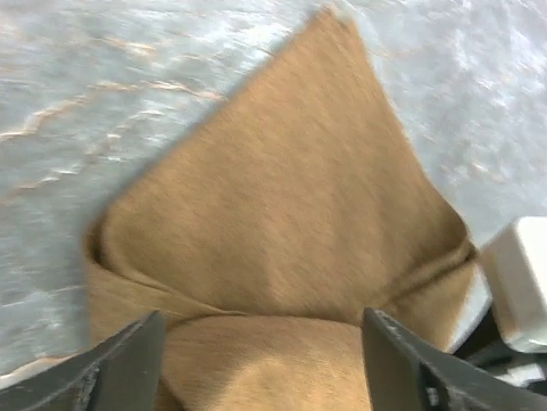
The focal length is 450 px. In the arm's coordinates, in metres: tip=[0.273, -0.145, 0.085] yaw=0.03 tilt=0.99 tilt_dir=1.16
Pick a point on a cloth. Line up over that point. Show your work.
Cloth: at (295, 214)
Where the gripper would land: (177, 304)
Error right in the image ≈ 0.070 m
Error up in the image ≈ 0.046 m
Image right, in the arm's axes = (cos(yaw), sin(yaw)) = (cos(0.03), sin(0.03)) = (1.000, 0.030)
Image up, in the arm's axes = (-sin(yaw), cos(yaw)) = (-0.030, 1.000)
Move = error right × image right + error up × image up = 0.070 × (1.000, 0.030) + 0.046 × (-0.030, 1.000) = (0.069, 0.048) m
New position = tip + move = (0.273, -0.145) + (0.069, 0.048) = (0.342, -0.097) m
Length of the move = √(0.069² + 0.048²) = 0.084 m
Lined up before moving (within 0.02 m)? 0.084 ≥ 0.02, so no
